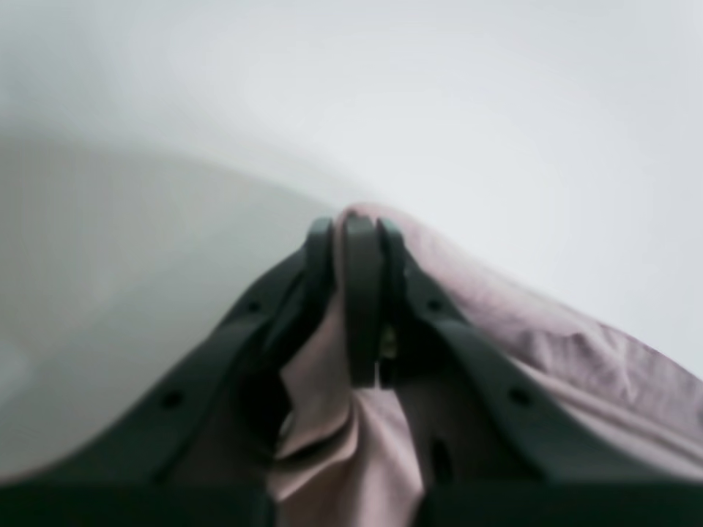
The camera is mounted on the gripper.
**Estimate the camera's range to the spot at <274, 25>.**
approx. 0.167 metres

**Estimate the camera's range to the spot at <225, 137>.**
approx. 0.156 metres

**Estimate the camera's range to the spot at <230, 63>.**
approx. 0.159 metres

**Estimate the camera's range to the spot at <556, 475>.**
approx. 0.050 metres

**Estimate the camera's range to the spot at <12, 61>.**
approx. 0.134 metres

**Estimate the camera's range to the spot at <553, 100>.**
approx. 0.213 metres

